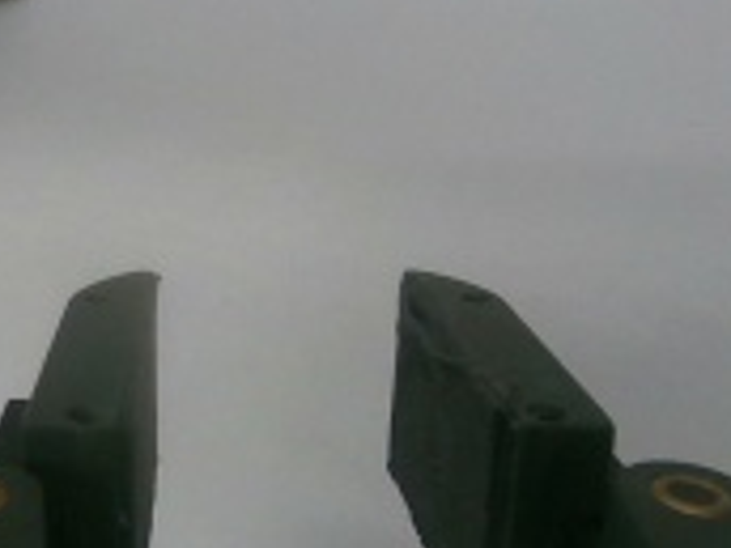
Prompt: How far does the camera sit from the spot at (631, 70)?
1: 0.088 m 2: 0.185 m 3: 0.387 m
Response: 2

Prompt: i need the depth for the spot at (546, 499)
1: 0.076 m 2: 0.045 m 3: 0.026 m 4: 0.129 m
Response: 1

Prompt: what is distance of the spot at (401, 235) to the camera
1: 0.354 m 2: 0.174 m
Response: 2

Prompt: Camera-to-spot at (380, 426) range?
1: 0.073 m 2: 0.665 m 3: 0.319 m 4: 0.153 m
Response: 4

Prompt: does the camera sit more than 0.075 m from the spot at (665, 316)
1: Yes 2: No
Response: 1

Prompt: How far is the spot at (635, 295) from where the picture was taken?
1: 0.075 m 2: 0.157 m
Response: 2

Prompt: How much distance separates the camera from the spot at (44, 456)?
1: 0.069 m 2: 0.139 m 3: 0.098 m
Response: 1

